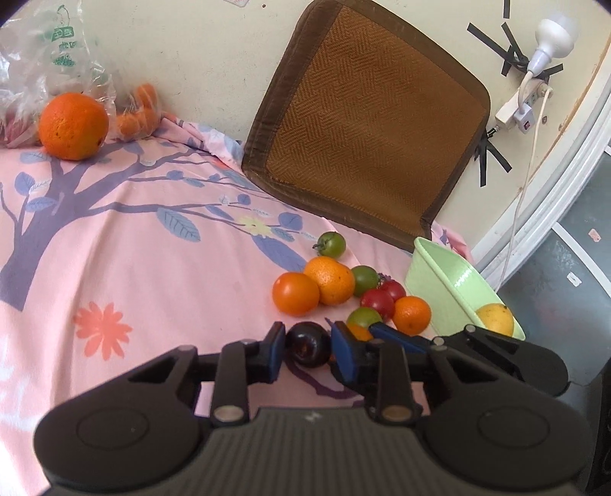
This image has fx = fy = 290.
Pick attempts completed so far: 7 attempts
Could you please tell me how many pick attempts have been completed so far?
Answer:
7 attempts
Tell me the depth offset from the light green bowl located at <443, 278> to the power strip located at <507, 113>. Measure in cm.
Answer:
11.3 cm
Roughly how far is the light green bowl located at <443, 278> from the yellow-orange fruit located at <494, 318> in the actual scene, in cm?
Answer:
10.4 cm
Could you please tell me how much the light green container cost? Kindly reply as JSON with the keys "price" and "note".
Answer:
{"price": null, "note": "The price can't be told from the photo."}
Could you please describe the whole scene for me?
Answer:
A black gripper is positioned over a pink cloth printed with a purple tree and flowers, with a small dark round object between its jaws. Small round fruits in orange, red and green are clustered nearby, beside a light green container. A brown woven panel leans against the wall behind, and a white bulb is mounted on the wall at the right.
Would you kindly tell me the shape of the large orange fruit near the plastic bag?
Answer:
Round, roughly spherical
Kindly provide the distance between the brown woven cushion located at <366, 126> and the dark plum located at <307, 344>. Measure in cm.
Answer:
35.9 cm
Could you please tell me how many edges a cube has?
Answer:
A cube has 12 edges.
